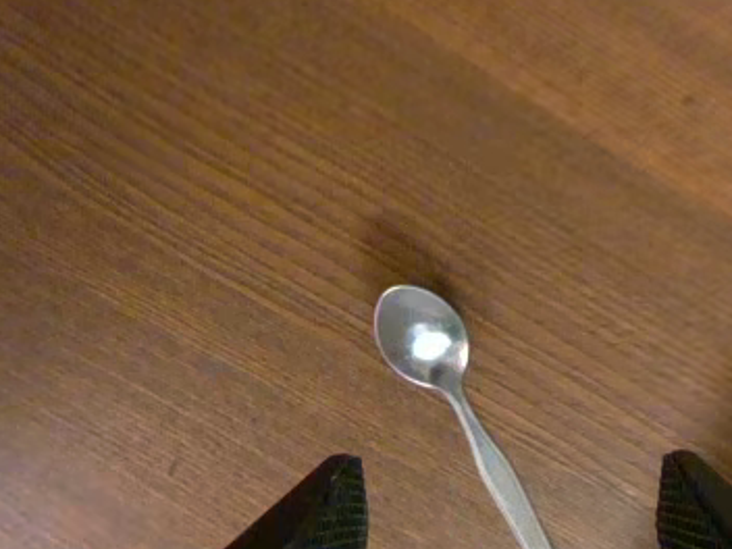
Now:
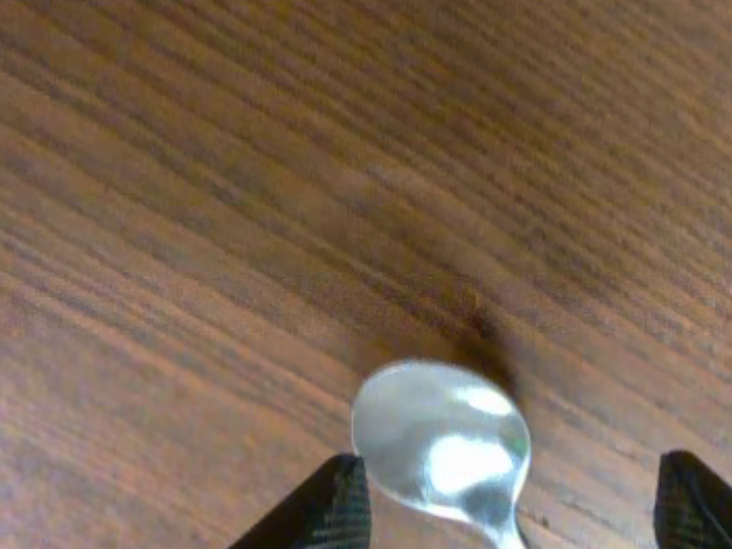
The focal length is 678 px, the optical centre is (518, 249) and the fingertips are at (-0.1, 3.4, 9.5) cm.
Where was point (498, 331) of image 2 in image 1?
[448, 285]
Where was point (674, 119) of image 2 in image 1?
[532, 174]
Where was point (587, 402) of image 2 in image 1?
[498, 321]
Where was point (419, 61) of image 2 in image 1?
[404, 151]
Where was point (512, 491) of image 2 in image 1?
[459, 368]
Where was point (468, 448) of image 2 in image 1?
[434, 342]
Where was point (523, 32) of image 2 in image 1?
[454, 137]
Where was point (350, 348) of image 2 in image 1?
[369, 294]
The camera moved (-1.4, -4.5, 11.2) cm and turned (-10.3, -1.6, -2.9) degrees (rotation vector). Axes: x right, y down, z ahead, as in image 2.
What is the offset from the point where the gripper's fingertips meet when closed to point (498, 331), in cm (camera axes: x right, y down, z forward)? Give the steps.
Match in image 1: (448, 285)
Lens distortion: small
With the camera's turn undone = (448, 285) rotated by (10.3, 1.6, 2.9) degrees = (468, 160)
Disparity in y = 160 - 331 = -171 px
Pixels from centre = 160 - 249 = -89 px
Depth = (focal length * move down - pixels from centre * move ahead) / disparity = (678 * (-4.5) - (-89) * 11.2) / (-171) = (-3051 - (-996.8)) / (-171) = -2054.2 / (-171) = 12.0 cm
Right of the camera = (x - centre x) * depth / focal length = (498 - 518) * 12.0 / 678 = -0.4 cm
Down from the camera = (y - centre y) * depth / focal length = (331 - 249) * 12.0 / 678 = 1.5 cm
Offset = (right, down, depth) - fingertips = (-0.4, 1.5, 12.0) - (-0.1, 3.4, 9.5) = (-0.3, -1.9, 2.5) cm
Between the fingers? no
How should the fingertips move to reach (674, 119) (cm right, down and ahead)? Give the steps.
Match in image 1: (532, 174)
Lens distortion: small
With the camera's turn undone = (532, 174) rotated by (10.3, 1.6, 2.9) degrees = (559, 48)
Disparity in x = 559 - 674 = -115 px
Pixels from centre = 559 - 518 = 41 px
Depth = (focal length * move right - pixels from centre * move ahead) / disparity = (678 * (-1.4) - 41 * 11.2) / (-115) = (-949.2 - 459.2) / (-115) = -1408.4 / (-115) = 12.2 cm
Right of the camera = (x - centre x) * depth / focal length = (674 - 518) * 12.2 / 678 = 2.8 cm
Down from the camera = (y - centre y) * depth / focal length = (119 - 249) * 12.2 / 678 = -2.3 cm
Offset = (right, down, depth) - fingertips = (2.8, -2.3, 12.2) - (-0.1, 3.4, 9.5) = (2.9, -5.7, 2.7) cm
Between the fingers? no
